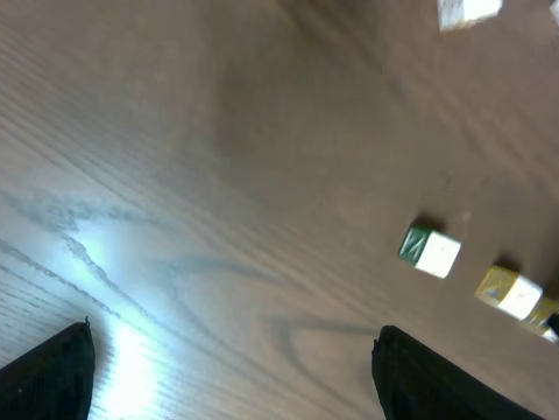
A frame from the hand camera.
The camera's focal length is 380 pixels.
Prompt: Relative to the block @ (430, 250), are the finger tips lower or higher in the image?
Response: Lower

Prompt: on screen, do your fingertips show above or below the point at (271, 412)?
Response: Above

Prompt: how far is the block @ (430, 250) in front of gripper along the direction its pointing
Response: About 18.8cm

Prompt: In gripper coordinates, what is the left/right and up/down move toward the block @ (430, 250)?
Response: Right by 15.8cm, down by 9.0cm

